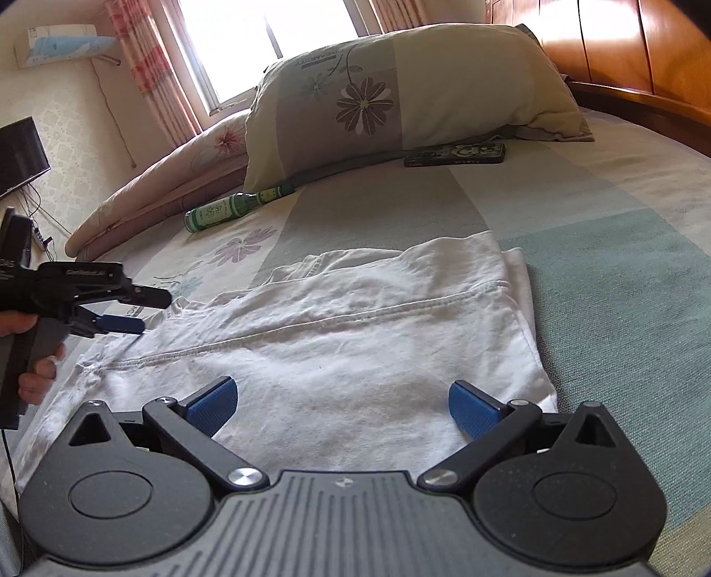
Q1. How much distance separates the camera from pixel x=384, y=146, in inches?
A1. 21.2in.

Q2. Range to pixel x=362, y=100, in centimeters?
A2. 50.1cm.

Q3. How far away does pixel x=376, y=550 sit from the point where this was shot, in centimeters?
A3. 4.0cm.

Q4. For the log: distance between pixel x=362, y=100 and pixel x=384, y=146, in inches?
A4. 3.8in.

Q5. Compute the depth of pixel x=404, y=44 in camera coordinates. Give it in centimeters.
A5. 47.1cm.

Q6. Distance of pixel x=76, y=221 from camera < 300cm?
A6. Yep.

